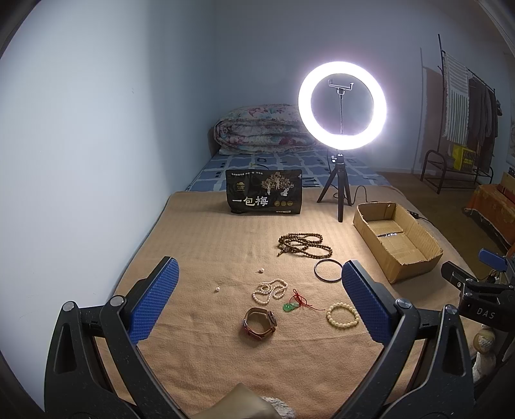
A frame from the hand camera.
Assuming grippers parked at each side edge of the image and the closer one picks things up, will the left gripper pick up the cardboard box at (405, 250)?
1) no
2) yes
1
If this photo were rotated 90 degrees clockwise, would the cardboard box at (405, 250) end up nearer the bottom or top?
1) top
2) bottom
2
